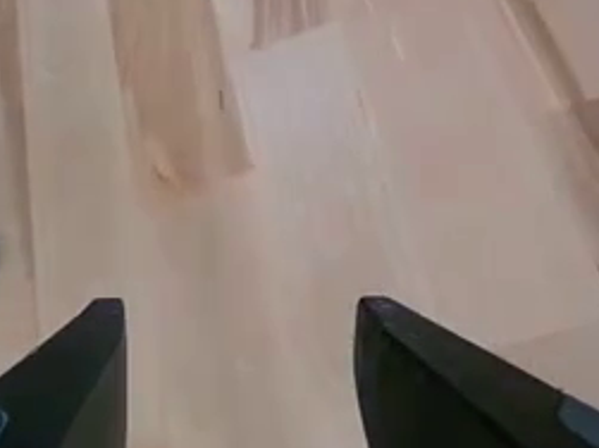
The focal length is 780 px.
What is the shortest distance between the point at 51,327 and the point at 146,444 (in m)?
0.056

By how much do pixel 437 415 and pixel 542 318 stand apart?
0.145 meters

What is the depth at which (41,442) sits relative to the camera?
6.4cm

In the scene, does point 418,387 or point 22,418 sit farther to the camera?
point 418,387

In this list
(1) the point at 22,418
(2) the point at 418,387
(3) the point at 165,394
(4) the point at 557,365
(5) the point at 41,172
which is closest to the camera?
(1) the point at 22,418

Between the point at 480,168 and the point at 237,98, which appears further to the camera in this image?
the point at 237,98

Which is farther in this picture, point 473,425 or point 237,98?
point 237,98

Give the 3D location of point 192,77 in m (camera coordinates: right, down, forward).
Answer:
(-0.041, -0.055, 0.288)

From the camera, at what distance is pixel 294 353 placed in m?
0.237

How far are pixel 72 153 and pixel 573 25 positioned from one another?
0.179 metres

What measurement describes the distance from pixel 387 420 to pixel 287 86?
0.615ft

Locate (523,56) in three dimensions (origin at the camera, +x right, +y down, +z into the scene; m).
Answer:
(0.069, -0.053, 0.255)

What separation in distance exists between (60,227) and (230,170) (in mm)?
67

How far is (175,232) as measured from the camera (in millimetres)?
264

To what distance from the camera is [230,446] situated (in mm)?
231

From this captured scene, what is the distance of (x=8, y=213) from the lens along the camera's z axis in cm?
28.6

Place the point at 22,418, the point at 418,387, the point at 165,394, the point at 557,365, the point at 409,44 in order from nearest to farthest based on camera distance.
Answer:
the point at 22,418, the point at 418,387, the point at 557,365, the point at 165,394, the point at 409,44

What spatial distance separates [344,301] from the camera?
0.239 m

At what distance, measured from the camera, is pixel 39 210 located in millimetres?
283

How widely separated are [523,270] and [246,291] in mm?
82

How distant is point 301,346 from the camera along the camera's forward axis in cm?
23.7

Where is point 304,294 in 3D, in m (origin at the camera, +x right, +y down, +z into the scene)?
(0.001, 0.022, 0.243)

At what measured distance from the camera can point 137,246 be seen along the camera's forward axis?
265mm
